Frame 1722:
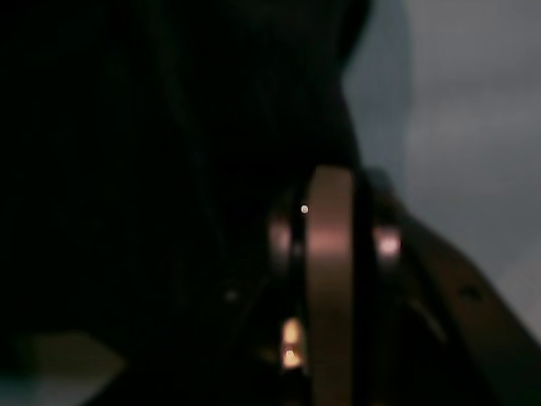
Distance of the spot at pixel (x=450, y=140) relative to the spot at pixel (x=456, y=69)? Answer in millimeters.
around 23 mm
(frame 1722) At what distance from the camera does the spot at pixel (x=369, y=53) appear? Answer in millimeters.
around 190 mm
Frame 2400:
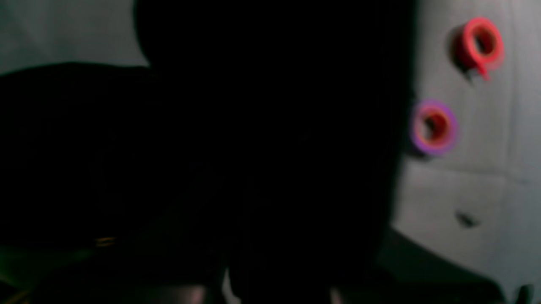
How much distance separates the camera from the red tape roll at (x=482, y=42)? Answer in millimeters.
around 250 mm
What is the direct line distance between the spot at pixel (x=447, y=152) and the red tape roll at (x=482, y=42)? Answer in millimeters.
around 128 mm
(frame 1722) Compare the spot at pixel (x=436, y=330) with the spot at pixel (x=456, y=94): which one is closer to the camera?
the spot at pixel (x=436, y=330)
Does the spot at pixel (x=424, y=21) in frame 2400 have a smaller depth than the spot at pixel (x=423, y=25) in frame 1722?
nope
